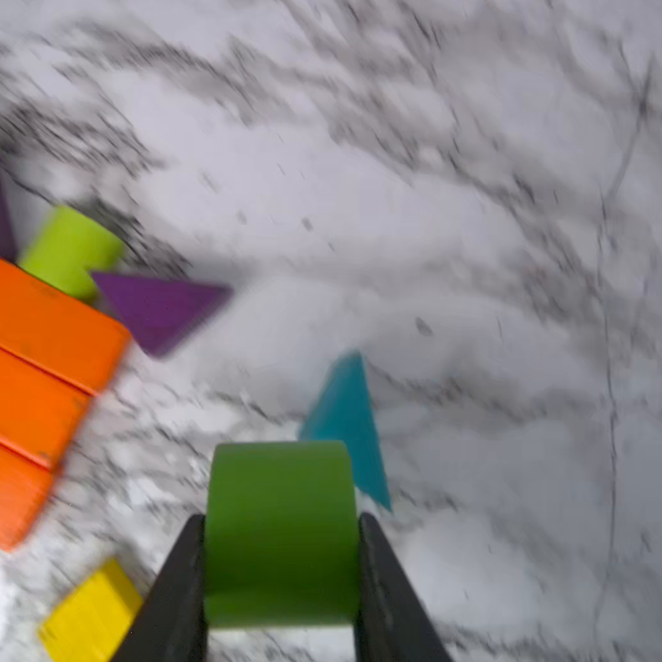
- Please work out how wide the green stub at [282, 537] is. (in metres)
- The green stub at [282, 537]: about 0.030 metres.
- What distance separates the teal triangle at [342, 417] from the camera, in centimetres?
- 16.6 centimetres from the camera.
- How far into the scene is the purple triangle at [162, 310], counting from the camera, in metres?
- Roughly 0.167 metres.
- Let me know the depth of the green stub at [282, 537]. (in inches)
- Looks like 3.2 inches.
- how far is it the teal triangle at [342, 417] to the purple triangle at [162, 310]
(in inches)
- ~3.1 inches
